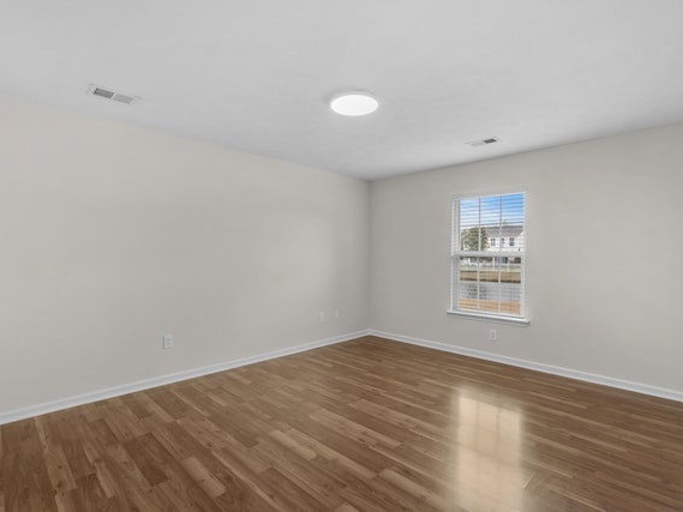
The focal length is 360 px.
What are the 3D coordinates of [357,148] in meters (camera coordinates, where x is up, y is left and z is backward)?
(1.22, -0.17, -4.10)

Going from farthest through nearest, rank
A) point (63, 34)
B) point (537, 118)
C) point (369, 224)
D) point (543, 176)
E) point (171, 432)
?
point (369, 224)
point (543, 176)
point (537, 118)
point (171, 432)
point (63, 34)

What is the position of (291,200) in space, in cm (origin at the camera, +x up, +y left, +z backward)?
(73, 67, -476)

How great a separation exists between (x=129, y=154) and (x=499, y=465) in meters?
3.88

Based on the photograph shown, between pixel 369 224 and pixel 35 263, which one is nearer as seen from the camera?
pixel 35 263

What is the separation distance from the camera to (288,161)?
15.3ft

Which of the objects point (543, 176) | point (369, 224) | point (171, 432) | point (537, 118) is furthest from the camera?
point (369, 224)

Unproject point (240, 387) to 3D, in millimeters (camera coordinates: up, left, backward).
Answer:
(-1290, 990, -3505)

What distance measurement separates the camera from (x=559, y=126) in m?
3.41

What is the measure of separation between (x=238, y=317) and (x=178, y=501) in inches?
94.5

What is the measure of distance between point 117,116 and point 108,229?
3.29 feet

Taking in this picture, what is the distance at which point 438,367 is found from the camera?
13.8 ft

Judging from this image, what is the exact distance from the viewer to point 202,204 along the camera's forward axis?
12.7ft

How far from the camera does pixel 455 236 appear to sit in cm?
495

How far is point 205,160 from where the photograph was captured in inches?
153

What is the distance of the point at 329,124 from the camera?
3.34m

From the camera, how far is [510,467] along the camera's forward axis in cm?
226

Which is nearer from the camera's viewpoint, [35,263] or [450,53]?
[450,53]

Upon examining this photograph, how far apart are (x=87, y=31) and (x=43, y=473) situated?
2565 millimetres

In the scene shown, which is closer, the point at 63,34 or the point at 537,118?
the point at 63,34

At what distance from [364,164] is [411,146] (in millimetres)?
935

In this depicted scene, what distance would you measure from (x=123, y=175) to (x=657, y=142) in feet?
16.3

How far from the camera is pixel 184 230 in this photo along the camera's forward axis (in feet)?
12.2
